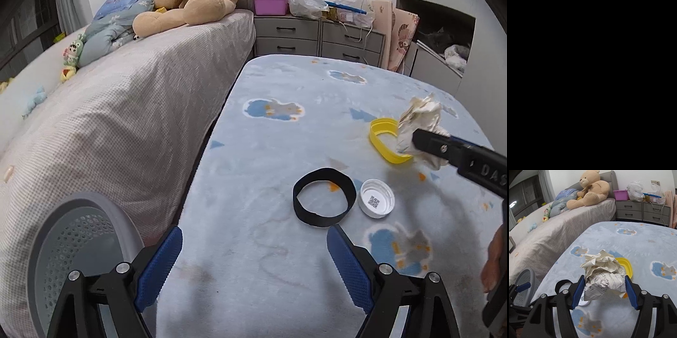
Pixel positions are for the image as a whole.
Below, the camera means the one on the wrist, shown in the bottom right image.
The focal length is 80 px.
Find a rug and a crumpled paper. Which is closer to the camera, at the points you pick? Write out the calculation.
Rug: at (656, 250), depth ≈ 22.1 cm
Crumpled paper: at (603, 273), depth ≈ 10.8 cm
Depths: 10.8 < 22.1
Closer to the camera: crumpled paper
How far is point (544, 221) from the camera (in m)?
1.17
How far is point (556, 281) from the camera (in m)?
0.21
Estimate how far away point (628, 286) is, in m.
0.09
